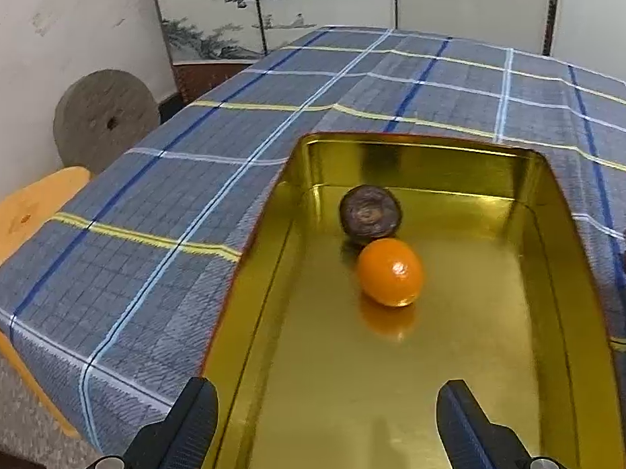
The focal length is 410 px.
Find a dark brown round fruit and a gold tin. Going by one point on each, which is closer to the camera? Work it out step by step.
Dark brown round fruit: at (370, 211), depth ≈ 25.4 cm
Gold tin: at (572, 252), depth ≈ 20.1 cm
Depths: 20.1 < 25.4
Closer: gold tin
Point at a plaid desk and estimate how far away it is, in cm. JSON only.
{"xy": [163, 252], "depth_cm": 28.0}
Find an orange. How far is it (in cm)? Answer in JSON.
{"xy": [390, 272], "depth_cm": 21.6}
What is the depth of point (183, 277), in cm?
26.1
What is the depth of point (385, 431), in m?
0.18
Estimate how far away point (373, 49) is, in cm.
54.2
